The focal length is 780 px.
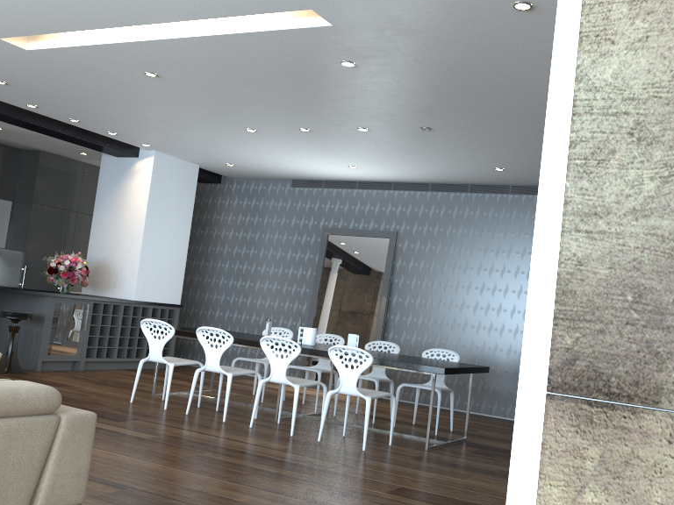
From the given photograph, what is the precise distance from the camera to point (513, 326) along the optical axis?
9818 mm

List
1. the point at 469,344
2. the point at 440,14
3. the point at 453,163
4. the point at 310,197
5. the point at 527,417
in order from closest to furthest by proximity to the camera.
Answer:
the point at 527,417 → the point at 440,14 → the point at 453,163 → the point at 469,344 → the point at 310,197

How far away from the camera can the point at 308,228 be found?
11.5 m

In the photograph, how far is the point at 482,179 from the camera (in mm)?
9922

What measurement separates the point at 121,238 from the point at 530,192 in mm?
5571

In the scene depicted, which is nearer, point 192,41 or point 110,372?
point 192,41

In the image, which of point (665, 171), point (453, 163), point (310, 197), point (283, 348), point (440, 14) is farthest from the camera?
point (310, 197)

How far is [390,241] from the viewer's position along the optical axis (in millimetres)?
10786

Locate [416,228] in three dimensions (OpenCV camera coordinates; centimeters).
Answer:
(109, -33, 1067)

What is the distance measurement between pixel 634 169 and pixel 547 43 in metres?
3.74

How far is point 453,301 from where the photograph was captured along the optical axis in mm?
10271

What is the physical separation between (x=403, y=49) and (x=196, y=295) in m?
7.75

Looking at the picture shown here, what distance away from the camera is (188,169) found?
11354 millimetres

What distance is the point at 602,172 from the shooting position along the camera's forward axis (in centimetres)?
156

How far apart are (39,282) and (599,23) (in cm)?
1162

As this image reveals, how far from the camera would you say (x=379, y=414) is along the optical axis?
29.1 feet

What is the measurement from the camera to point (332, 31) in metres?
5.28

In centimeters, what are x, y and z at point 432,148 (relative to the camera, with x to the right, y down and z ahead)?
(105, -115, 851)

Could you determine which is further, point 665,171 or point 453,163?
point 453,163

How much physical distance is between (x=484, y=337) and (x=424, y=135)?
3.25 m

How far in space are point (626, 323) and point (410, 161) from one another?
797 cm

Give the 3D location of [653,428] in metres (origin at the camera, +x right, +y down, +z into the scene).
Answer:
(0.60, 0.33, 1.46)

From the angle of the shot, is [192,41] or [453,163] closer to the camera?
[192,41]
